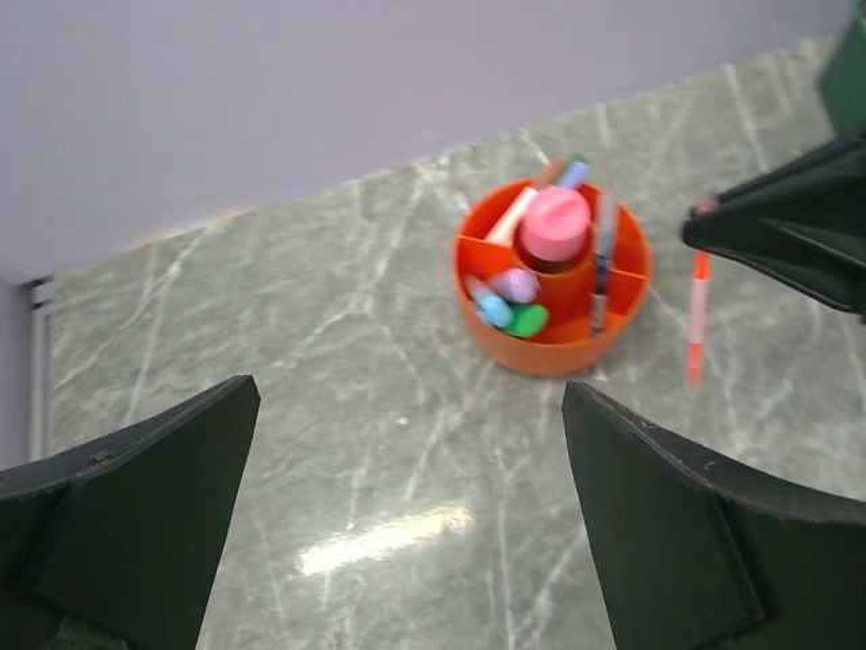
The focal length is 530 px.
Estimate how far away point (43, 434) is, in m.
0.500
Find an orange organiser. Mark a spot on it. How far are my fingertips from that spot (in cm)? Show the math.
Where the fingertips would meet: at (410, 391), depth ≈ 14.9 cm
Orange organiser: at (563, 345), depth ≈ 37.6 cm
Forward = object depth - fingertip depth = 37.6 - 14.9 = 22.7 cm
Right of the fingertips ≈ 10.0 cm
Down from the fingertips ≈ -0.5 cm
Straight-line distance = sqrt(forward^2 + right^2 + down^2) = sqrt(22.7^2 + 10.0^2 + (-0.5)^2) = 24.8 cm
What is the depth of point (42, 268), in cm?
57.6
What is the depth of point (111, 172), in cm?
49.5
